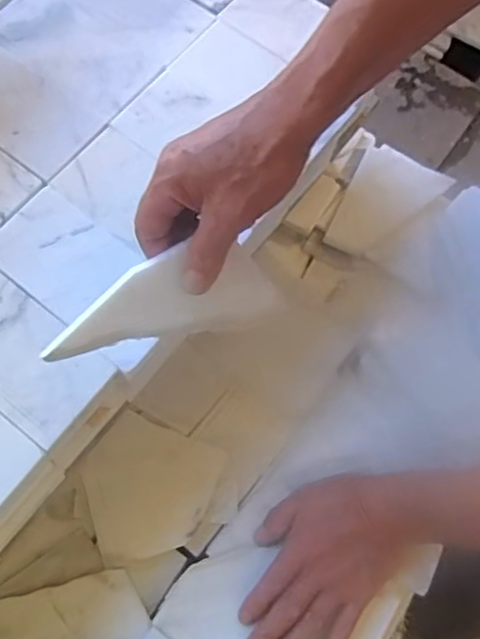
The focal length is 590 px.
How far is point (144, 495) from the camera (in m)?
0.530
